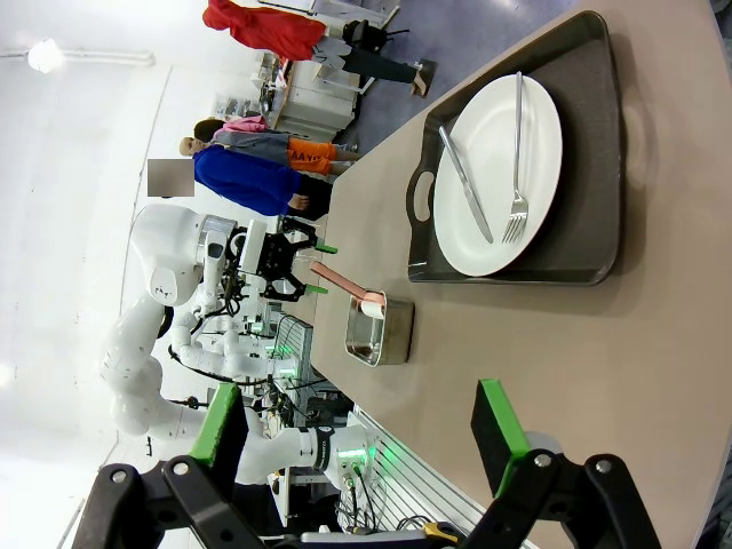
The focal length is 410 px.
depth of the spot at pixel (108, 28)
3.39m.

The spot at pixel (303, 386) and the spot at pixel (72, 333): which one is nearer to the camera?
The spot at pixel (303, 386).

How far do you reckon the spot at pixel (72, 333) is from the spot at pixel (303, 386)?
3.42m.

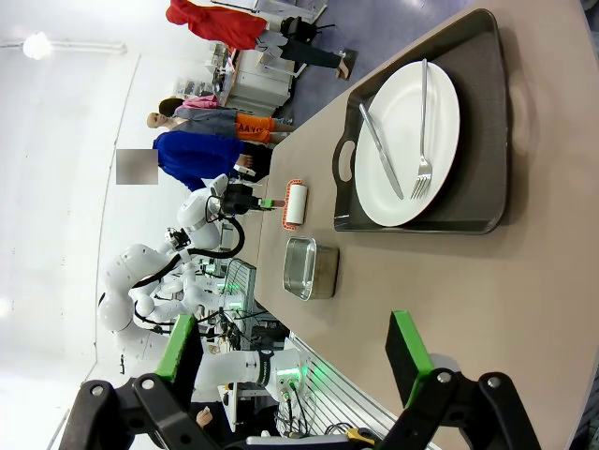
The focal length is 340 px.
depth of the spot at pixel (312, 337)
0.74m.

The spot at pixel (132, 207) and the spot at pixel (450, 257): which one is nearer to the camera?
The spot at pixel (450, 257).

How far do you reckon the spot at pixel (516, 210) is from the spot at pixel (281, 276)?
0.76m.

